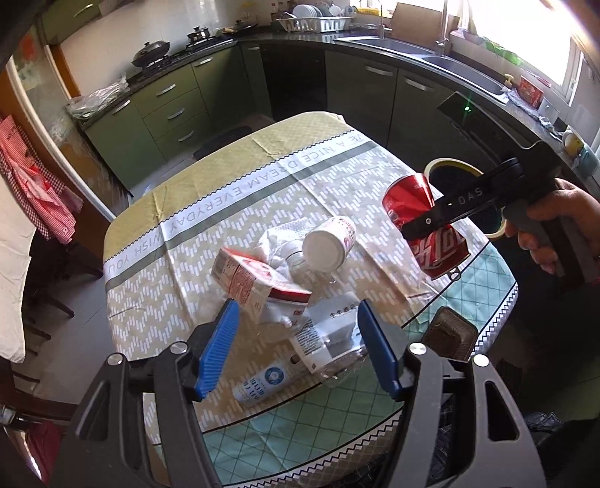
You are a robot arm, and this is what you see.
open gripper how much for the white paper cup in cm? Roughly is fine.
4 cm

Estimate the physical length of the white paper cup from the picture. [cm] Roughly is fine.
7 cm

Looking at this photo, what's the depth of the white paper cup in cm? Roughly is fine.
23 cm

